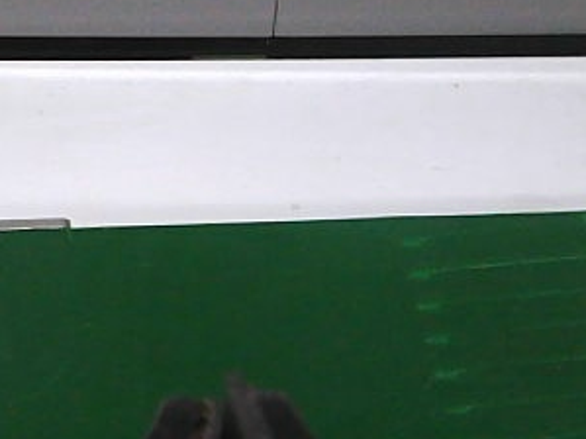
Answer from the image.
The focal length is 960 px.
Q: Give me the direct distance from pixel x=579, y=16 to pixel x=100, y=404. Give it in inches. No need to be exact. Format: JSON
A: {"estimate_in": 15}
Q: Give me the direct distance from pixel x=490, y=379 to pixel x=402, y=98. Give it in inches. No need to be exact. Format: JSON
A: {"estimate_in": 9}
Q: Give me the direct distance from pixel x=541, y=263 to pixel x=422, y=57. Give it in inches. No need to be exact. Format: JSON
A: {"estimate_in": 9}
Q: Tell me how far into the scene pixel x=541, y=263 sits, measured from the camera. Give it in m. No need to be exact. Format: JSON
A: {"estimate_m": 0.38}
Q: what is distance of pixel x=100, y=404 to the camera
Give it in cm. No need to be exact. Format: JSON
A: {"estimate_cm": 32}
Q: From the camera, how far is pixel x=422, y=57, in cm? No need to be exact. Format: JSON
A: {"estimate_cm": 58}
